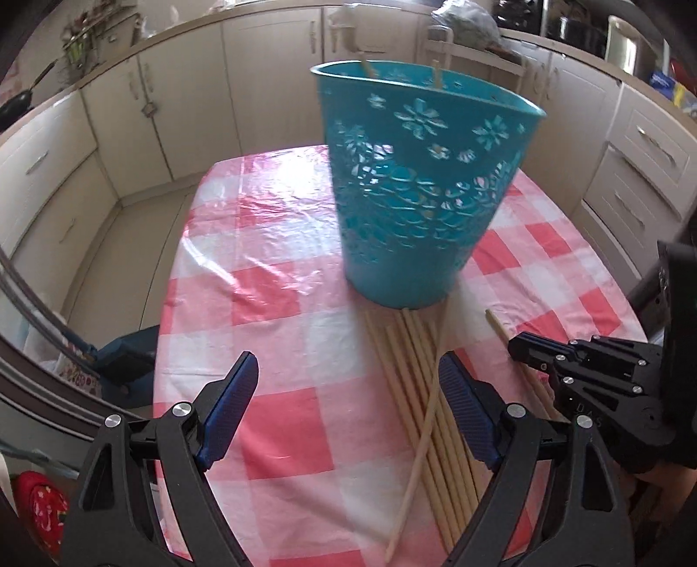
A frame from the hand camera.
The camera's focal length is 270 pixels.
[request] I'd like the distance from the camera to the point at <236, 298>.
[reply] Estimated at 20.5 centimetres.
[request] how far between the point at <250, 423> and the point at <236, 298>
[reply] Estimated: 10.0 centimetres.
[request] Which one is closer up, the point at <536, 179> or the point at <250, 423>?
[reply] The point at <250, 423>, it seems.
